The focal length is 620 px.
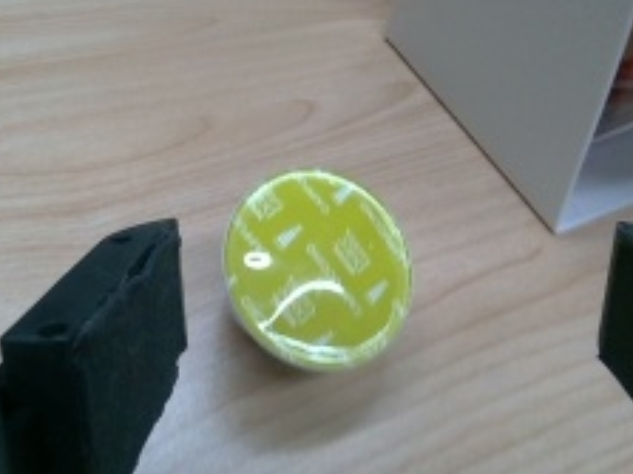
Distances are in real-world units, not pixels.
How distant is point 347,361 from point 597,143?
17.4cm

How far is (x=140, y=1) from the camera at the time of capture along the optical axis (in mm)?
270

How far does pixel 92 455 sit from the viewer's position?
0.228 feet

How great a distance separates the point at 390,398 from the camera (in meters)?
0.176

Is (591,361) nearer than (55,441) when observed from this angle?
No

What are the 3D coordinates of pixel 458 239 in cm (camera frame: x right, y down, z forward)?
(5.0, 0.1, 21.7)

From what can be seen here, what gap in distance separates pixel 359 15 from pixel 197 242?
0.156m

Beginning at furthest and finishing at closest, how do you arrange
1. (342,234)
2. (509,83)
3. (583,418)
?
(509,83), (583,418), (342,234)

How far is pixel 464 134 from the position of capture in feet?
0.826

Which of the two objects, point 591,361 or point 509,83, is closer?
point 591,361

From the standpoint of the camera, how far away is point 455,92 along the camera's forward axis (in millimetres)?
250

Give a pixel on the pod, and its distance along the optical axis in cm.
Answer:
(319, 268), 15.3 cm

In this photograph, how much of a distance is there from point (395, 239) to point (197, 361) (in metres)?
0.065

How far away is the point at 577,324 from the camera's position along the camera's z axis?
0.203m

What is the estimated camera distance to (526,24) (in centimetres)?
20.7

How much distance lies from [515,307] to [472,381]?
0.033 m

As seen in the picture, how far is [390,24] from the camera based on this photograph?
27.8 cm

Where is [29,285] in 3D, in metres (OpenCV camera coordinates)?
(-0.082, 0.014, 0.179)
